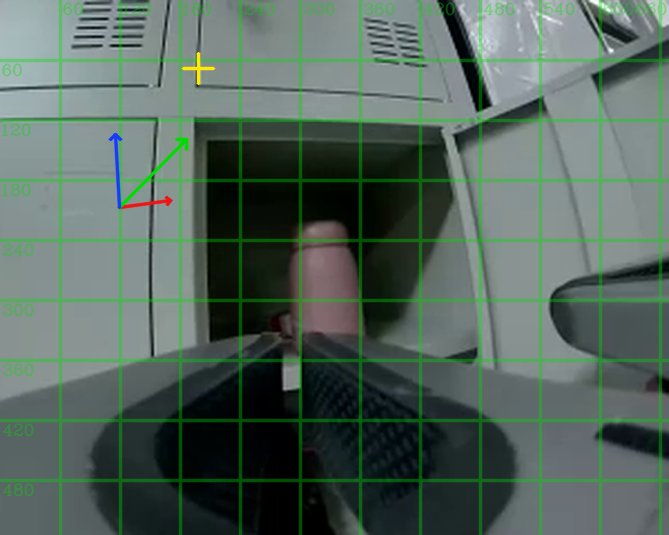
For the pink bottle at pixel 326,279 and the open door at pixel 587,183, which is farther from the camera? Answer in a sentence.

My answer is the pink bottle.

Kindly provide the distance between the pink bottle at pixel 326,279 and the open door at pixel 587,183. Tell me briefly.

Somewhere around 24.8 cm.

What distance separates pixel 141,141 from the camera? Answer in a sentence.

The depth is 21.5 cm.

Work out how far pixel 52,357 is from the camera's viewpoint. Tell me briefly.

About 19.0 cm from the camera.

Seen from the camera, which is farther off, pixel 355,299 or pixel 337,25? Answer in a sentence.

My answer is pixel 355,299.

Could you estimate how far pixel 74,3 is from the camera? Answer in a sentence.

I'd say 18.9 cm.

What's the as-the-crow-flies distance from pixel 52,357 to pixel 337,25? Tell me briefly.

About 38.1 cm, straight-line.

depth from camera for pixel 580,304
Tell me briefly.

Approximately 11.2 cm.

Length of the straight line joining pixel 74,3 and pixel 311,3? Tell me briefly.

About 24.1 cm, straight-line.

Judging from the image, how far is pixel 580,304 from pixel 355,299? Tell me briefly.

Roughly 26.5 cm in a straight line.

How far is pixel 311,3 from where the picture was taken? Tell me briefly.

Estimated at 27.2 cm.

